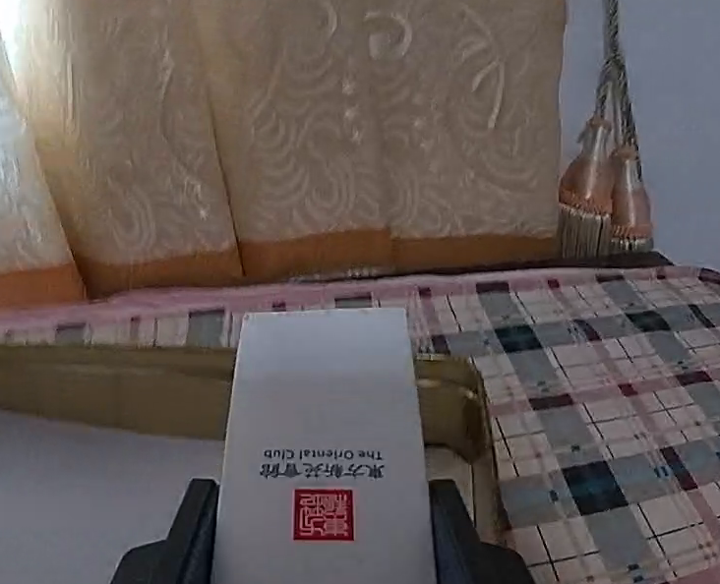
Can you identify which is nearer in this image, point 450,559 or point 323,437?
point 450,559

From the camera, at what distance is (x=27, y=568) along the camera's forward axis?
0.173 meters

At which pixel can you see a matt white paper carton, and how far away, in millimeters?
(324, 480), 111 millimeters

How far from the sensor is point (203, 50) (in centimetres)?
30.4

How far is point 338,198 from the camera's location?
35.8 cm

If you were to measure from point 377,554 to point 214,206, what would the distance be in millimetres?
285

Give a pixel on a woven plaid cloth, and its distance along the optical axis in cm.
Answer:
(705, 450), 22.5 cm

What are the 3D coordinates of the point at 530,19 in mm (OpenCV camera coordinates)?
(100, -159, 316)

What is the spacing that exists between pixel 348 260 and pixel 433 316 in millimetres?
75

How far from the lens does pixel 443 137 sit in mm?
350

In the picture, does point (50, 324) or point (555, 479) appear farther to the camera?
point (50, 324)

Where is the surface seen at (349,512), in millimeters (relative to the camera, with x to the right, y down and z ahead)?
(-2, 40, 106)

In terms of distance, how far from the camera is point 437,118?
0.343 metres

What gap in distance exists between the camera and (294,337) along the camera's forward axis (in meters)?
0.139

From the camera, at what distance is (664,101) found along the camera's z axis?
41.0 cm

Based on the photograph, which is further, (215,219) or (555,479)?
(215,219)

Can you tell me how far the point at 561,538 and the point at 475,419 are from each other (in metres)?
0.056

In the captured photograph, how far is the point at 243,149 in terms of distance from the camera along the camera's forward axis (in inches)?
13.27

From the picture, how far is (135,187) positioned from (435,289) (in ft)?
0.616
